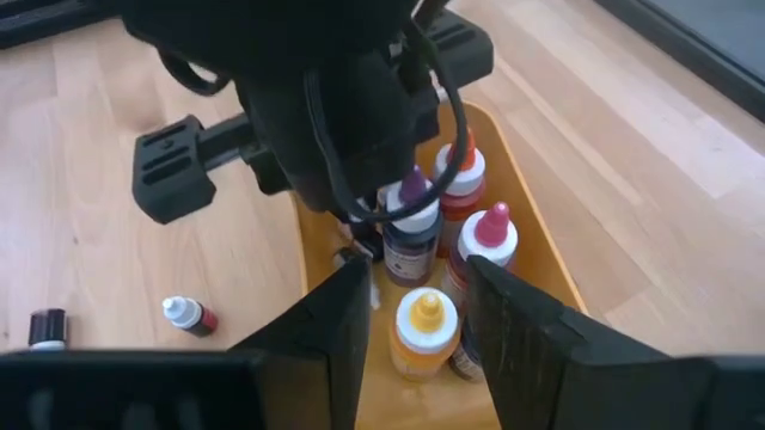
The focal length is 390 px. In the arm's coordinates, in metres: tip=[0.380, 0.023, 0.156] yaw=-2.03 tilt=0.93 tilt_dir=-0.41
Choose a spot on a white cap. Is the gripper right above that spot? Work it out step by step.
White cap: pixel (423, 342)
Going straight down, the gripper lands at: (419, 348)
Offset right in the picture ≈ 0.001 m
Offset up in the picture ≈ 0.002 m
Picture right, in the arm's axes = (cos(yaw), sin(yaw)) = (cos(-2.03), sin(-2.03)) = (-0.443, -0.896)
Picture up, in the arm's axes = (-sin(yaw), cos(yaw)) = (0.896, -0.443)
Move = offset right × picture right + offset up × picture up = 0.001 × (-0.443, -0.896) + 0.002 × (0.896, -0.443) = (0.001, -0.002) m
Target = tip + move = (0.380, 0.023) + (0.001, -0.002) = (0.381, 0.021) m
Distance to move = √(0.001² + (-0.002)²) = 0.002 m
Lined up (within 0.02 m)? 0.002 < 0.02, so yes
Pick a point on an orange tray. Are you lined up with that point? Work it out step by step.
Orange tray: pixel (442, 404)
Going straight down, the gripper lands at: (419, 348)
Offset right in the picture ≈ 0.014 m
Offset up in the picture ≈ -0.012 m
Picture right, in the arm's axes = (cos(yaw), sin(yaw)) = (cos(-2.03), sin(-2.03)) = (-0.443, -0.896)
Picture up, in the arm's axes = (-sin(yaw), cos(yaw)) = (0.896, -0.443)
Move = offset right × picture right + offset up × picture up = 0.014 × (-0.443, -0.896) + (-0.012) × (0.896, -0.443) = (-0.017, -0.007) m
Target = tip + move = (0.380, 0.023) + (-0.017, -0.007) = (0.363, 0.016) m
Distance to move = √((-0.017)² + (-0.007)²) = 0.018 m
Lined up (within 0.02 m)? 0.018 < 0.02, so yes
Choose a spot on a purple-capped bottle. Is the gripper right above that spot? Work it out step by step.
Purple-capped bottle: pixel (410, 233)
Going straight down, the gripper lands at: (419, 348)
Offset right in the picture ≈ -0.002 m
Offset up in the picture ≈ 0.062 m
Picture right, in the arm's axes = (cos(yaw), sin(yaw)) = (cos(-2.03), sin(-2.03)) = (-0.443, -0.896)
Picture up, in the arm's axes = (-sin(yaw), cos(yaw)) = (0.896, -0.443)
Move = offset right × picture right + offset up × picture up = -0.002 × (-0.443, -0.896) + 0.062 × (0.896, -0.443) = (0.056, -0.026) m
Target = tip + move = (0.380, 0.023) + (0.056, -0.026) = (0.436, -0.003) m
Distance to move = √(0.056² + (-0.026)²) = 0.062 m
Lined up (within 0.02 m)? 0.062 ≥ 0.02, so no
